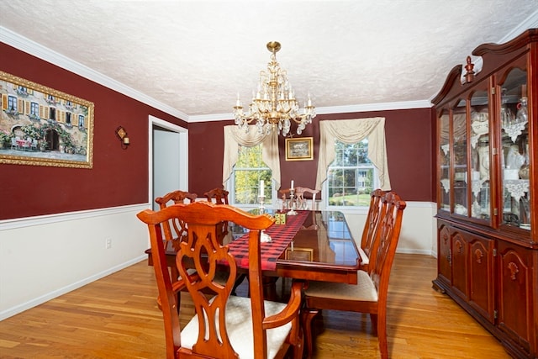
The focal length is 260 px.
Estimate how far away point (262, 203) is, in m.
1.958
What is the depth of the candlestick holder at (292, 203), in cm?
316.2
